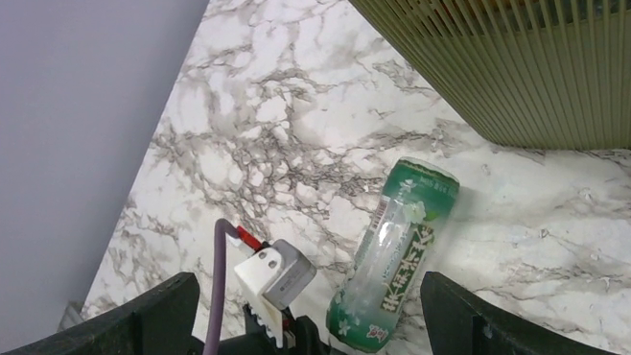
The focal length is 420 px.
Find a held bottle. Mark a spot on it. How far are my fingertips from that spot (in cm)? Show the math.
Where the fingertips would meet: pixel (307, 278), depth ≈ 14.9 cm
Held bottle: pixel (393, 253), depth ≈ 35.7 cm
Forward = object depth - fingertip depth = 35.7 - 14.9 = 20.8 cm
Right of the fingertips ≈ 6.4 cm
Down from the fingertips ≈ 0.4 cm
Distance = √(forward² + right² + down²) = √(20.8² + 6.4² + 0.4²) = 21.8 cm
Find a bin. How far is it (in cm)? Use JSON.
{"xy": [569, 72], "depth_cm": 22.7}
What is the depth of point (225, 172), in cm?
60.3
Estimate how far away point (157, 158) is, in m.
0.71
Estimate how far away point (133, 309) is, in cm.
10.5
